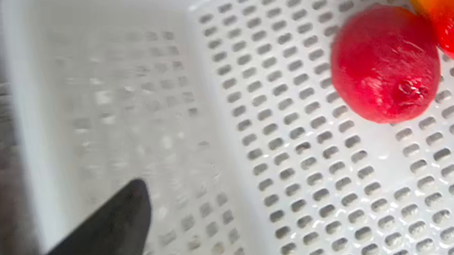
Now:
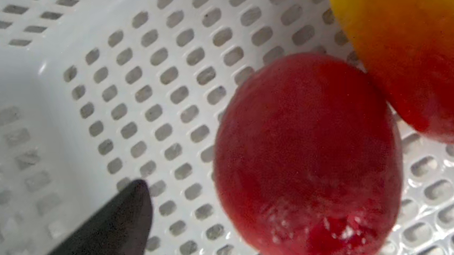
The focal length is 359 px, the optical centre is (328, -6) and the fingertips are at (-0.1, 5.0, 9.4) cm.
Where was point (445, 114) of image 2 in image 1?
out of view
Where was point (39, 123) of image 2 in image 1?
[183, 44]
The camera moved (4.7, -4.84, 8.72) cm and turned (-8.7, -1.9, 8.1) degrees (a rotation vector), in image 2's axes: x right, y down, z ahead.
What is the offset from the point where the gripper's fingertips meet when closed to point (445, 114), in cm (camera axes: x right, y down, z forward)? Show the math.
Same point in image 1: out of view, so can't triangulate
Depth by eye ≈ 10.0 cm
Right of the camera ≈ 3.3 cm
Down from the camera ≈ 3.1 cm
From the fingertips = (right, down, depth) - fingertips = (3.3, 3.1, 10.0) - (-0.1, 5.0, 9.4) = (3.4, -1.9, 0.6) cm
Between the fingers? maybe
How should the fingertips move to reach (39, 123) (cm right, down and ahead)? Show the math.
Same point in image 1: (183, 44)
Lens distortion: small
With the camera's turn undone = (183, 44) rotated by (8.7, 1.9, -8.1) degrees = (203, 8)
Disparity in x = 203 - 39 = 164 px
Pixels from centre = 203 - 328 = -125 px
Depth = (focal length * move right - pixels from centre * move ahead) / disparity = (359 * 4.7 - (-125) * 8.72) / 164 = (1687.3 - (-1090)) / 164 = 2777.3 / 164 = 16.9 cm
Right of the camera ≈ -13.6 cm
Down from the camera ≈ 5.7 cm
From the fingertips = (right, down, depth) - fingertips = (-13.6, 5.7, 16.9) - (-0.1, 5.0, 9.4) = (-13.5, 0.7, 7.5) cm
Between the fingers? no
